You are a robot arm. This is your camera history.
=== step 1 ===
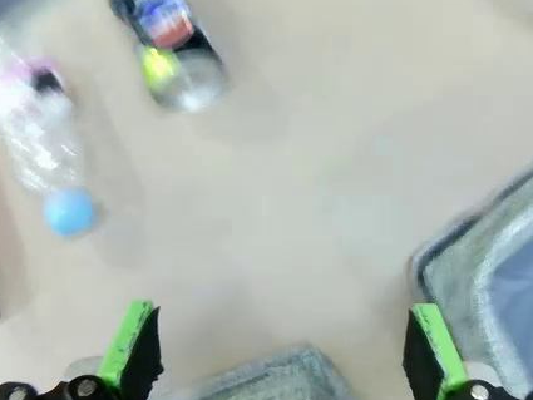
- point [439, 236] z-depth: 27.7 cm.
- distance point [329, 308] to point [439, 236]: 8.4 cm.
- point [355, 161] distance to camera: 29.3 cm.
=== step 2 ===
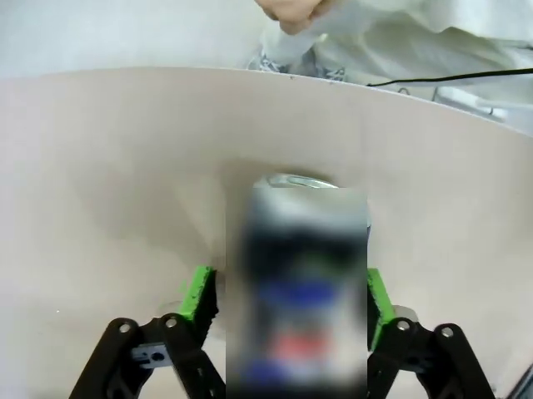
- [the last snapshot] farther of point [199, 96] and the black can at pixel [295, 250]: Point [199, 96].
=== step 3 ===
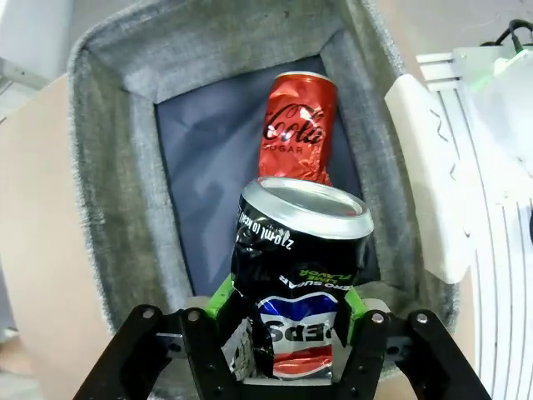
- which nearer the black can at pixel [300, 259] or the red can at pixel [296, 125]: The black can.
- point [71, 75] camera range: 17.4 cm.
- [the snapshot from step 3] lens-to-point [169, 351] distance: 10.3 cm.
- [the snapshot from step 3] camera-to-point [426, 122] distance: 16.2 cm.
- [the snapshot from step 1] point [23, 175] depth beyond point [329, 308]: 4.4 cm.
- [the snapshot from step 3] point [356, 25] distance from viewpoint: 18.5 cm.
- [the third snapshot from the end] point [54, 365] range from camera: 30.2 cm.
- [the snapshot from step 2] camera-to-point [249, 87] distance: 12.9 cm.
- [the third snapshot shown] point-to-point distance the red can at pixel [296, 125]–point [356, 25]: 8.9 cm.
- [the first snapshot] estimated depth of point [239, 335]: 28.8 cm.
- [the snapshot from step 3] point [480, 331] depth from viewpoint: 33.3 cm.
